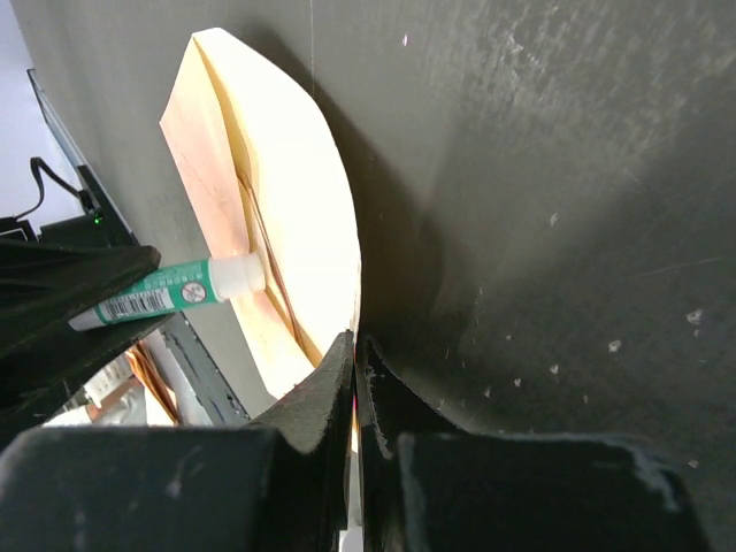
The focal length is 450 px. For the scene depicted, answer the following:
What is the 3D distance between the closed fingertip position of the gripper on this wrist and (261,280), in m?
0.070

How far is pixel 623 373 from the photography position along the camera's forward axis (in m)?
0.080

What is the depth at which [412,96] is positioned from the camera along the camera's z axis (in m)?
0.095

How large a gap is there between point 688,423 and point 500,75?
67mm

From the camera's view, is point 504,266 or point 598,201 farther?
point 504,266

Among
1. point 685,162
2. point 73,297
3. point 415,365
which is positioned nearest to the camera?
point 685,162

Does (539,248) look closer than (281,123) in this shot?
Yes

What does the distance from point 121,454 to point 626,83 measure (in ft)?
0.245

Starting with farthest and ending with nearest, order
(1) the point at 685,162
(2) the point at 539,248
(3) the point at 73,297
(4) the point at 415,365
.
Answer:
(3) the point at 73,297
(4) the point at 415,365
(2) the point at 539,248
(1) the point at 685,162

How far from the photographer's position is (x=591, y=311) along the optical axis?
0.266 ft

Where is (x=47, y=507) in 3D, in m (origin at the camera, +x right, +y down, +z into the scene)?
(-0.021, 0.015, 0.030)

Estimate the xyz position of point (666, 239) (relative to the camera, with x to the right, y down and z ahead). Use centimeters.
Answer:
(4.5, -0.6, 6.7)

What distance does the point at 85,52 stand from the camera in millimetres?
316

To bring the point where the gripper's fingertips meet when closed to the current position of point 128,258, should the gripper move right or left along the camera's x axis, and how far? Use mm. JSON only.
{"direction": "left", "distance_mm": 94}

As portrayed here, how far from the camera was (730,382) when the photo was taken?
0.067m

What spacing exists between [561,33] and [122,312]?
0.584ft

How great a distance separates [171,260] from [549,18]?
0.333 m

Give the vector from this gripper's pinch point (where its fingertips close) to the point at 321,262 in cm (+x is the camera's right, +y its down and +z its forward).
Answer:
(-1.2, -2.6, 0.4)

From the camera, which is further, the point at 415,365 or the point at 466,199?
the point at 415,365

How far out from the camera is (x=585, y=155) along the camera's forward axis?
0.234 feet

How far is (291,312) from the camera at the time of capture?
0.628 feet

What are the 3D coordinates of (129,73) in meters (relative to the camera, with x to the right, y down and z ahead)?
(-0.134, -0.116, 0.251)

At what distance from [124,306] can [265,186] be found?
0.076 meters

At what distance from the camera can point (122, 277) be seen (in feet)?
0.577

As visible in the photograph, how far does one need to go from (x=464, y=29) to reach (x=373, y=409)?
0.241ft

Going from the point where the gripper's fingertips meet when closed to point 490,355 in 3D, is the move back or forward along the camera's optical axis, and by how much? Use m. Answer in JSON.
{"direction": "back", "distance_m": 0.043}

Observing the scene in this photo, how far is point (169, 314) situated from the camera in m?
0.194
